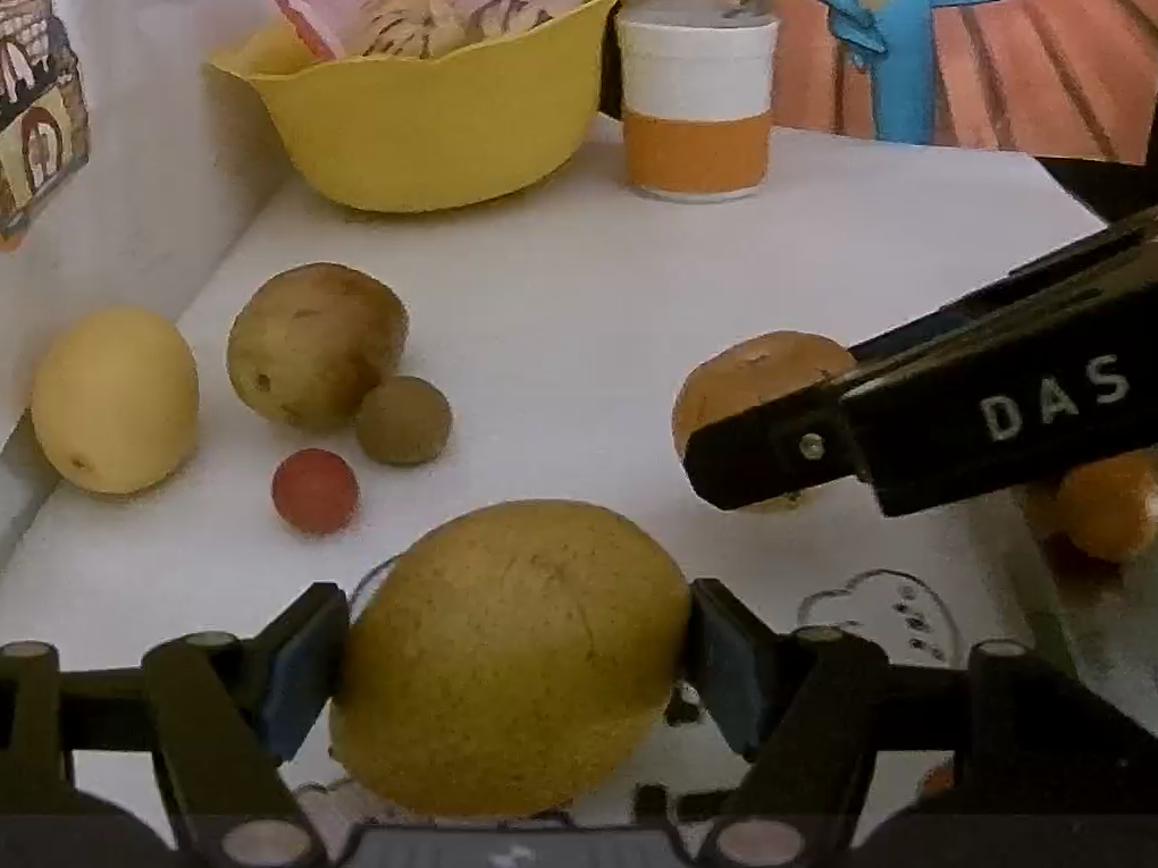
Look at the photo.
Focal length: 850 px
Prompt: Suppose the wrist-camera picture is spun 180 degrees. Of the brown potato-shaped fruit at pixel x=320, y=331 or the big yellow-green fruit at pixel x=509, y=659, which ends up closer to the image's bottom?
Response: The brown potato-shaped fruit.

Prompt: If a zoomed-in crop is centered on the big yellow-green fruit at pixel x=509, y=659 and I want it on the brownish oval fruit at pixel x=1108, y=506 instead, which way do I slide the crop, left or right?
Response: Right.

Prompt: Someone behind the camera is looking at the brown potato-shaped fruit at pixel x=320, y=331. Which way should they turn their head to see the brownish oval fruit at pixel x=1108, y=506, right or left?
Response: Right.

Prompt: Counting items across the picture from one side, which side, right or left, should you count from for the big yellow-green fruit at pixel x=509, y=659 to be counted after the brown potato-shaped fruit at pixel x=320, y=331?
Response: Left.

